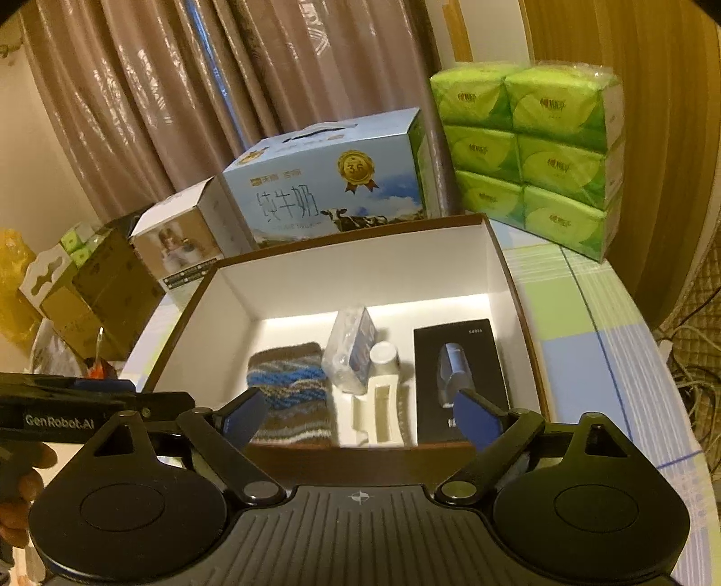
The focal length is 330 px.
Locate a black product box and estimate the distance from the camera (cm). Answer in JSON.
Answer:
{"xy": [454, 374], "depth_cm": 29.0}

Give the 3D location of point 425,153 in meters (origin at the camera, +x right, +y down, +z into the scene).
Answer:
(0.088, -0.212, 0.410)

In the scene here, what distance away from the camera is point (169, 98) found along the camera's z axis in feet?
3.43

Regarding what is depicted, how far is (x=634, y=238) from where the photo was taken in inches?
20.96

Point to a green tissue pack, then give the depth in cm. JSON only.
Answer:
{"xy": [531, 149], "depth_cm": 36.5}

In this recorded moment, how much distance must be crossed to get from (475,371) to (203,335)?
1.020ft

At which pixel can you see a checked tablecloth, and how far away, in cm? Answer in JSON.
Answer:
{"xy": [599, 338], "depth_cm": 31.4}

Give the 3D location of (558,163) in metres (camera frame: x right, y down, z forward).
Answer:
(0.253, -0.190, 0.346)

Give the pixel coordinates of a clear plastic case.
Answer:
(349, 347)

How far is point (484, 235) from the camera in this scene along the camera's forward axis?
1.143 ft

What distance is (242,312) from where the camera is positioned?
469 mm

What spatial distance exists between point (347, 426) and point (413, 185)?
28.4 centimetres

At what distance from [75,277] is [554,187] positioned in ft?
4.26

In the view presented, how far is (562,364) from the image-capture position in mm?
309

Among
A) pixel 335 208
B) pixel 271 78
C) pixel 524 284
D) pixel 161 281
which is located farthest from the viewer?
pixel 271 78

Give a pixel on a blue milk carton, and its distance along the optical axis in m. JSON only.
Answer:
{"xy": [329, 189], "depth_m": 0.417}

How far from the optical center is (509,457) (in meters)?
0.07

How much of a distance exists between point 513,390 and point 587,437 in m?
0.22

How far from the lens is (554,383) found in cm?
29.8

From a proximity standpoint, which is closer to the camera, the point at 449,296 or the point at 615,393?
the point at 615,393

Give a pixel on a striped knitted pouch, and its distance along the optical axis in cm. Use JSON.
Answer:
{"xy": [289, 388], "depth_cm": 35.1}

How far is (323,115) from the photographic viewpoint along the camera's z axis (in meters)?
1.15

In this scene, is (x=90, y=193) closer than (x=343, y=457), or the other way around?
(x=343, y=457)
